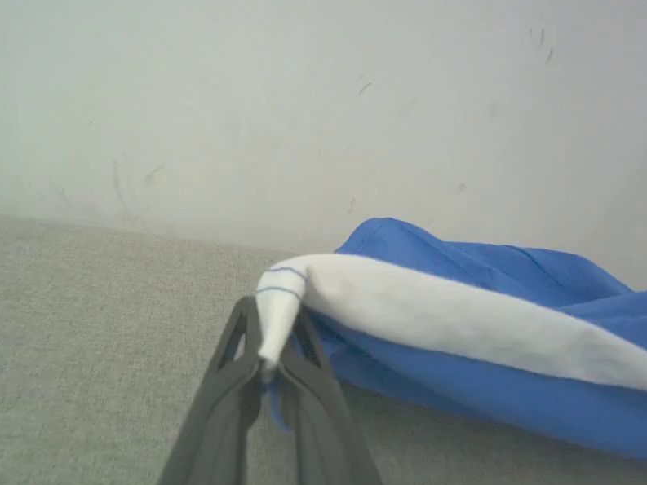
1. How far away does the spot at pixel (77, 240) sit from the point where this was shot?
Approx. 0.288 meters
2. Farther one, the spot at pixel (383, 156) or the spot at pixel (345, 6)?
The spot at pixel (383, 156)
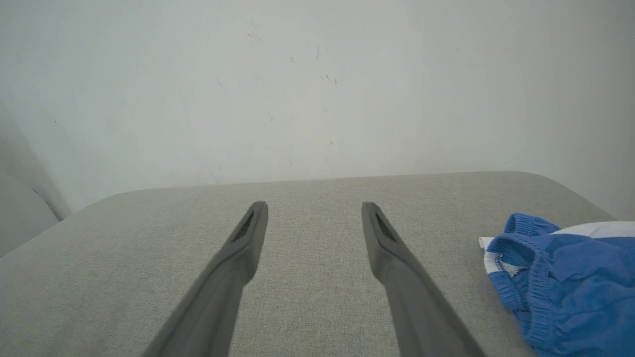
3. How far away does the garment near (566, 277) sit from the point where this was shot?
Approx. 0.198 meters
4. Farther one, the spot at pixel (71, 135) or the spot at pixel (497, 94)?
The spot at pixel (71, 135)
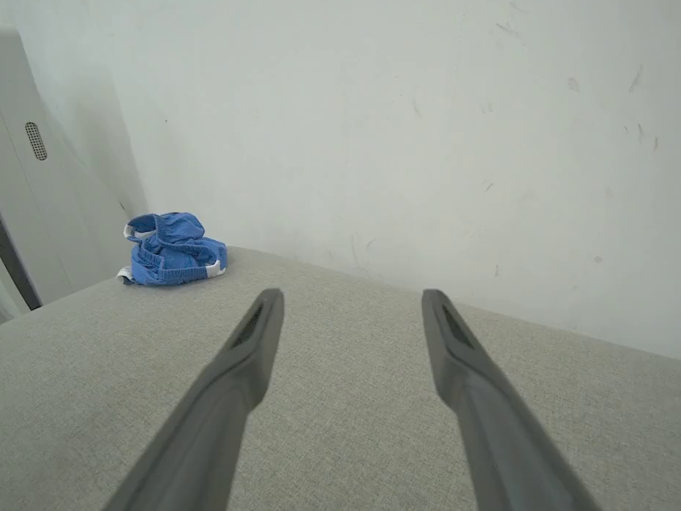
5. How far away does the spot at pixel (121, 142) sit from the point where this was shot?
Approx. 1.028 meters
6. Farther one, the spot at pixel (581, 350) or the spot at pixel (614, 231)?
The spot at pixel (614, 231)
